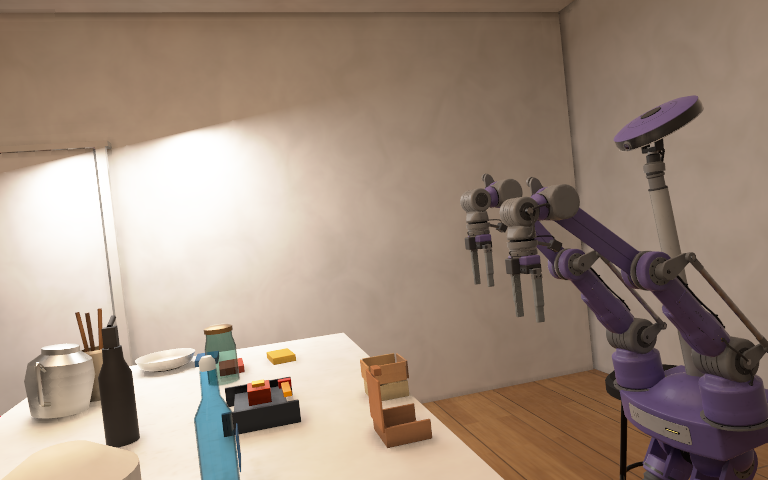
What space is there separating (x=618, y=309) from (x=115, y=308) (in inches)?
125.74

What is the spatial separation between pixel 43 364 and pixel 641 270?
75.35 inches

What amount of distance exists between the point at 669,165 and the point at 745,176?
1.873 feet

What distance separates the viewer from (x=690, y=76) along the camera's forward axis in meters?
3.379

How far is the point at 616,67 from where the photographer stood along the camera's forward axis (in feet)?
13.145

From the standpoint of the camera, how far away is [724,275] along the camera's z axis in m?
3.300

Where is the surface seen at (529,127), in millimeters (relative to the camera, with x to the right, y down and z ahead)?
(1233, -954, 4507)

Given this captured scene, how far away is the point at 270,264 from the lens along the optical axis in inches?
155.72

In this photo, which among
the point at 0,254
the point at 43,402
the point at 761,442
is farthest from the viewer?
the point at 0,254

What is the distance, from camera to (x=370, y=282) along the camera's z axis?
13.617 feet

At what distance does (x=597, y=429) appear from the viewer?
134.63 inches

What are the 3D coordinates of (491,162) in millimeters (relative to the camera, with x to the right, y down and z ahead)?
(893, -644, 4416)

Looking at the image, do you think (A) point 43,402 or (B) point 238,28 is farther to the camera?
(B) point 238,28

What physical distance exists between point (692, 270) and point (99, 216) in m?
3.987

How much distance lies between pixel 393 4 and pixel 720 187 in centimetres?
260.3

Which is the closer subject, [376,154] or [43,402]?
[43,402]

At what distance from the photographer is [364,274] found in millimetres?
4138

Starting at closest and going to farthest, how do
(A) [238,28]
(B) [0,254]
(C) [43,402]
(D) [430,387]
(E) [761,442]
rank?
(E) [761,442] → (C) [43,402] → (B) [0,254] → (A) [238,28] → (D) [430,387]

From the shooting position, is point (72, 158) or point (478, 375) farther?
point (478, 375)

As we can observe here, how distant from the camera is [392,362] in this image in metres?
1.807

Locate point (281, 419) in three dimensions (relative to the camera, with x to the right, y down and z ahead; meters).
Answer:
(-0.299, 0.523, 1.549)

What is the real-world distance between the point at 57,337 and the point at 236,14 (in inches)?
101.11

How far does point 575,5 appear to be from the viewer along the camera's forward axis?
4.385m
